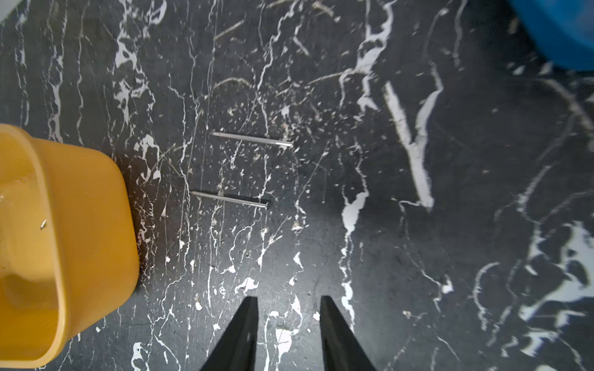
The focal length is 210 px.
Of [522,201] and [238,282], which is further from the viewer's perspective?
[238,282]

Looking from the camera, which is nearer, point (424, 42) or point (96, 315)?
point (424, 42)

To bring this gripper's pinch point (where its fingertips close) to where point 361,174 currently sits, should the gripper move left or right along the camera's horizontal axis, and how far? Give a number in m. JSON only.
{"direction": "right", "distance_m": 0.050}

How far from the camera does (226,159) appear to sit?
173 mm

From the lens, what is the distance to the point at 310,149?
153 millimetres

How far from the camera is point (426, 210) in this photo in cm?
13.4

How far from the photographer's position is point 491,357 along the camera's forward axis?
0.13m

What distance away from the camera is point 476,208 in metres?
0.13

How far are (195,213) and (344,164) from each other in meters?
0.13

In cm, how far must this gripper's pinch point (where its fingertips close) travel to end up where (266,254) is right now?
7.3

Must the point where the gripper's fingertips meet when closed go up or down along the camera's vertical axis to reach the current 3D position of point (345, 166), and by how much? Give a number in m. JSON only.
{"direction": "up", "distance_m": 0.065}

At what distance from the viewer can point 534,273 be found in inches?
4.73

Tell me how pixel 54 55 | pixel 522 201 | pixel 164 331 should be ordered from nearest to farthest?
pixel 522 201 → pixel 164 331 → pixel 54 55

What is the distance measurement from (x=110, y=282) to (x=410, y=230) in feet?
0.77

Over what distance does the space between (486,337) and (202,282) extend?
0.673 ft

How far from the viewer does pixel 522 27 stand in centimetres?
11.8

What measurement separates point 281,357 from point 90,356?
0.741 feet

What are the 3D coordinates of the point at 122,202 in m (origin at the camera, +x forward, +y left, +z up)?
(0.192, 0.152, -0.012)

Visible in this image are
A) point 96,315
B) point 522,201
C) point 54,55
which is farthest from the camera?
point 54,55

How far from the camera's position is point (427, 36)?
131mm

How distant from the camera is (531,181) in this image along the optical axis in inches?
4.70

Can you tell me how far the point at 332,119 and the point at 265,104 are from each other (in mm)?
53

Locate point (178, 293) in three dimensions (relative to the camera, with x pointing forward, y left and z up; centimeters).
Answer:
(19.2, 10.1, -9.1)

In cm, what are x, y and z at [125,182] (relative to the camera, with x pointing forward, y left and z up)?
(20.4, 16.0, 0.4)

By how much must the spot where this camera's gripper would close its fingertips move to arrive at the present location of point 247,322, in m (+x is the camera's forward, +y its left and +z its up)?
(-0.018, 0.016, 0.004)

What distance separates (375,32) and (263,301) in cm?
20.0

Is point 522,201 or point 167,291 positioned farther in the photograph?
point 167,291
